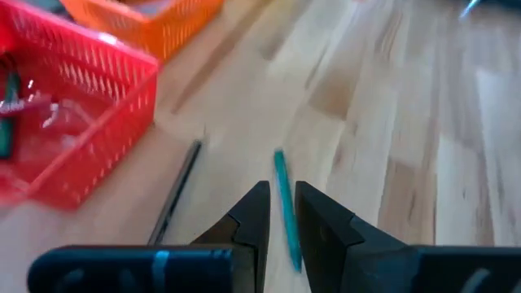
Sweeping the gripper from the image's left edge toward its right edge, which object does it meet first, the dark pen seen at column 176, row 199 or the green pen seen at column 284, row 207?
the dark pen

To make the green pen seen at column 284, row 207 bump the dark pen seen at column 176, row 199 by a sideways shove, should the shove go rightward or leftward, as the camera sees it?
leftward

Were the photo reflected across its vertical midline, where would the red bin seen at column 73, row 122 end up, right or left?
right

